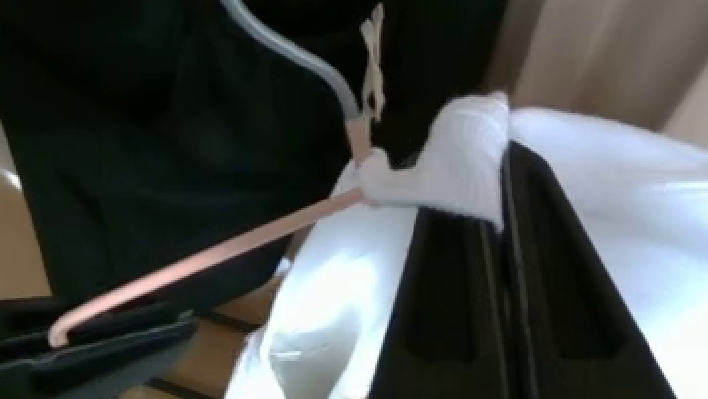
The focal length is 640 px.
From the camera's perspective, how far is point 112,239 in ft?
1.867

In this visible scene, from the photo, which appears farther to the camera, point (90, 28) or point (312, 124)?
point (312, 124)

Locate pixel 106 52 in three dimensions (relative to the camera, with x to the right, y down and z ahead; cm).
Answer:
(-16.2, -9.8, 44.3)

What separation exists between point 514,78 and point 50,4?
1.591ft

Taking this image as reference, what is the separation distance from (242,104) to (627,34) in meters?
0.389

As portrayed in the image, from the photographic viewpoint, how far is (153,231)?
1.906 ft

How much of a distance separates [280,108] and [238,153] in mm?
53

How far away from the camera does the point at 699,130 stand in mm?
674

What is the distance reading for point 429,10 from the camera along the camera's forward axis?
1.791 feet

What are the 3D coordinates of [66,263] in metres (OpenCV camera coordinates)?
(-0.235, 0.053, 0.562)

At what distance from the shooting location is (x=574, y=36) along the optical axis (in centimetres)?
64.4

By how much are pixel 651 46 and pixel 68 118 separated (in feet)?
1.746

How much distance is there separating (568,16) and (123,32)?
0.425 metres

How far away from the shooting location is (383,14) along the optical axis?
1.699 ft

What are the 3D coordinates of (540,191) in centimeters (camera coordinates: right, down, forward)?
(3.3, -0.1, 10.9)

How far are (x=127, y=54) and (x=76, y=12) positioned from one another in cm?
4.1

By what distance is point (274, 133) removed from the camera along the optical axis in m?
0.557

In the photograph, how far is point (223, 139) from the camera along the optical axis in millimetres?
539

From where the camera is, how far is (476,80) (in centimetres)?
66.0
